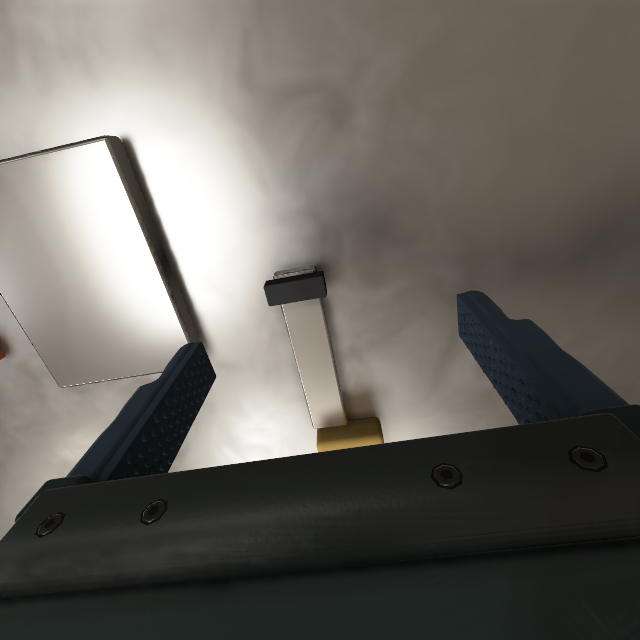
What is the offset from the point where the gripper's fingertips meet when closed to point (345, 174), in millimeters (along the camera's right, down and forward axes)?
(12, -99, 64)

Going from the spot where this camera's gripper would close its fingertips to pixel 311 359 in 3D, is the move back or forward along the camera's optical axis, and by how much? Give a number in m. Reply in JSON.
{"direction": "forward", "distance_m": 0.111}

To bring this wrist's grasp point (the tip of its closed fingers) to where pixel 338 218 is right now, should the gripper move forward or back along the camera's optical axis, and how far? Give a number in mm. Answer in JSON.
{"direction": "forward", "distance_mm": 75}

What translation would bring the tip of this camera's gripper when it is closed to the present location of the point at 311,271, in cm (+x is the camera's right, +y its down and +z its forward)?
(-0.9, -4.1, 8.1)

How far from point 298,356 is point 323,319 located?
0.120 feet

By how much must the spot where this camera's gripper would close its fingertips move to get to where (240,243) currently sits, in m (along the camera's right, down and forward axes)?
(-0.058, -0.060, 0.084)

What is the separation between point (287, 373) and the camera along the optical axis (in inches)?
11.10

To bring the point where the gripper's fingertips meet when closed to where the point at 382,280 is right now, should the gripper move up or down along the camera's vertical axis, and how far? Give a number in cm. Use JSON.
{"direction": "up", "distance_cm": 3.6}

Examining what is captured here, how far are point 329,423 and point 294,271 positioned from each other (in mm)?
135

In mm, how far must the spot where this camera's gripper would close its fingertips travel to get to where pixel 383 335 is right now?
121

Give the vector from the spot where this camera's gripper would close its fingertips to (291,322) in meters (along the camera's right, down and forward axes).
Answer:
(-0.024, -0.006, 0.098)

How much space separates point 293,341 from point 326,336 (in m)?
0.025

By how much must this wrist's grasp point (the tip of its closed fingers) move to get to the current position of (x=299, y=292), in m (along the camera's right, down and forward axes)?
(-0.017, -0.026, 0.075)

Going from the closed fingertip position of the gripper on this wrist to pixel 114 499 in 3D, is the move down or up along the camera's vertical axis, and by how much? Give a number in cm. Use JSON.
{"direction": "down", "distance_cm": 2.6}

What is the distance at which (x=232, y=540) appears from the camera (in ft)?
0.174

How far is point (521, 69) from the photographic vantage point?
19.1 cm

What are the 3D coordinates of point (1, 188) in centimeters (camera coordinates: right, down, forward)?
(-19.3, -8.0, 21.0)

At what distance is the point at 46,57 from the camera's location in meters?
0.193

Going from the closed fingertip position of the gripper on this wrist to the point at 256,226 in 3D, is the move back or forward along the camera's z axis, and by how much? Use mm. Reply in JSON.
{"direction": "forward", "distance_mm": 79}

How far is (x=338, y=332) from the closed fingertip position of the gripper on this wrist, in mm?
113
